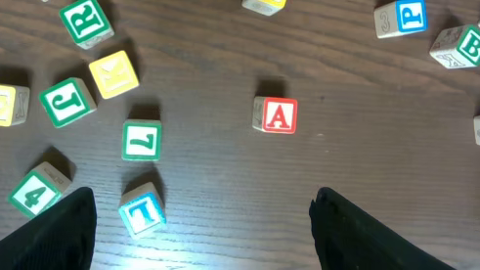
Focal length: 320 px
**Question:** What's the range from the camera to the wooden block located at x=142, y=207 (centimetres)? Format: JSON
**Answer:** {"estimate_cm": 25.1}

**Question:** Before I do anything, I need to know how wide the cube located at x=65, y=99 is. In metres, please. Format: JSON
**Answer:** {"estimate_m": 0.033}

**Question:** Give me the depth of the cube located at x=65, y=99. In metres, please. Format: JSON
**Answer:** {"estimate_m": 0.242}

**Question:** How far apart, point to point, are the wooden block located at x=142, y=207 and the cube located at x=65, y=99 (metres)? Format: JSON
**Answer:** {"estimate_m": 0.104}

